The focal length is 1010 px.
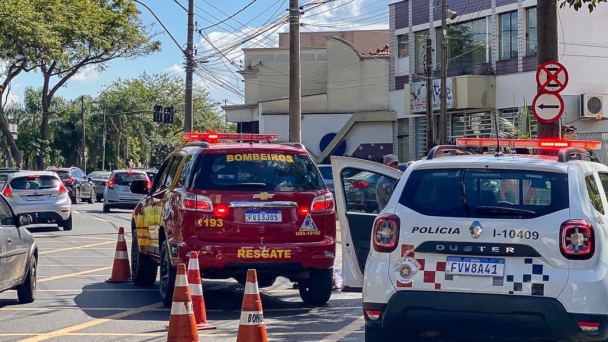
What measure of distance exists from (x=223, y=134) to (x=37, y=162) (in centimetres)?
6357

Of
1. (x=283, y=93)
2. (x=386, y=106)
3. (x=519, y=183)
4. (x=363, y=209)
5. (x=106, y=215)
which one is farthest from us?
(x=283, y=93)

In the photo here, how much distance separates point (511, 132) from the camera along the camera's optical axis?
88.9 feet

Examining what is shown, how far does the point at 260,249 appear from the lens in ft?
36.1

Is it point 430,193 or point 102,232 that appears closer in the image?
point 430,193

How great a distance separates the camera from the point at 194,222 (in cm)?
1100

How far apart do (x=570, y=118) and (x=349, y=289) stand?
26023 millimetres

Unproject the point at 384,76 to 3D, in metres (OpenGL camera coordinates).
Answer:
(4.29, 5.06, -54.08)

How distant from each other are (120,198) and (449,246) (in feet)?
105

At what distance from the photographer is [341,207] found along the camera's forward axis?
32.4 ft

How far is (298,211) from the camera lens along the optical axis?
11.2 metres

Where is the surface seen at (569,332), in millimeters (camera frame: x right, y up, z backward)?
(1785, -1085, -6763)

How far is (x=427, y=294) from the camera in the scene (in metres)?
7.02

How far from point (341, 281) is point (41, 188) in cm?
1429

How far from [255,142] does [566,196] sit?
6.18 meters

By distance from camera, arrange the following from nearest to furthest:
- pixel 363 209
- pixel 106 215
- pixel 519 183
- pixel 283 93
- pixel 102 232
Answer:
pixel 519 183
pixel 363 209
pixel 102 232
pixel 106 215
pixel 283 93

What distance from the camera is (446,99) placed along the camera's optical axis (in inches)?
1518

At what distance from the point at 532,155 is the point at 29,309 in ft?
20.6

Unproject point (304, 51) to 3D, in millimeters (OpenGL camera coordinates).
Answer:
(4, 8419, -71256)

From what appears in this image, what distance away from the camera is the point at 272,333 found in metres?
9.76

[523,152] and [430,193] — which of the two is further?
[523,152]

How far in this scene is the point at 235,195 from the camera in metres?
11.1

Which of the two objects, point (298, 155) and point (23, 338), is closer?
point (23, 338)
